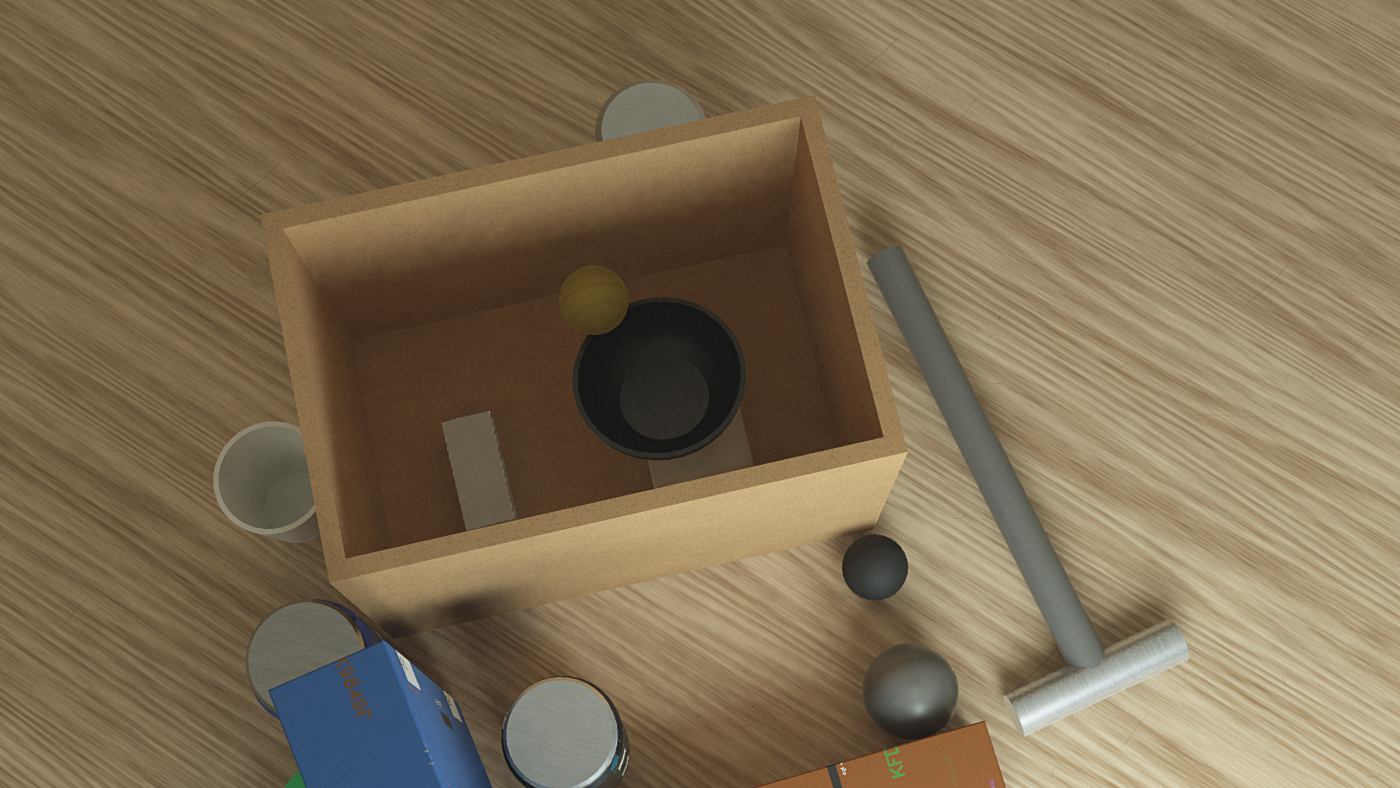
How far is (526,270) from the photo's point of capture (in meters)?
1.234

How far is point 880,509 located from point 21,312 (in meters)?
0.555

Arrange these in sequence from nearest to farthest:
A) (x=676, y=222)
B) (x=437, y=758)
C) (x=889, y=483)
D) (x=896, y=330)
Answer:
1. (x=437, y=758)
2. (x=889, y=483)
3. (x=676, y=222)
4. (x=896, y=330)

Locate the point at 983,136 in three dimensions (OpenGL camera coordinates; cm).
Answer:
(18.3, 16.6, -132.3)

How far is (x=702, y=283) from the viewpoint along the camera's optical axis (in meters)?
1.296

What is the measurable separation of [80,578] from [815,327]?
1.554 feet

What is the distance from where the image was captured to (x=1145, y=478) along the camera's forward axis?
1.268m

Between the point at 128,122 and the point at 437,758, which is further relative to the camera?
the point at 128,122

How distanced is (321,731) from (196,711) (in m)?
0.327

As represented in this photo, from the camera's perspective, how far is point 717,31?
4.400 feet

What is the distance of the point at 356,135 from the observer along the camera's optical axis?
1324mm

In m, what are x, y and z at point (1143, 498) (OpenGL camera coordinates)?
(0.273, -0.064, -1.265)

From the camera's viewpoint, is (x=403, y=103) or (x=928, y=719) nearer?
(x=928, y=719)

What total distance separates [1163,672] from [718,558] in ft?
0.911

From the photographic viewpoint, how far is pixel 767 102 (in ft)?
4.360

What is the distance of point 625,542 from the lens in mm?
1111

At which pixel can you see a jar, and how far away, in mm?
(565,736), 1098 mm

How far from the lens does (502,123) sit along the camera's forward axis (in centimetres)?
132.6
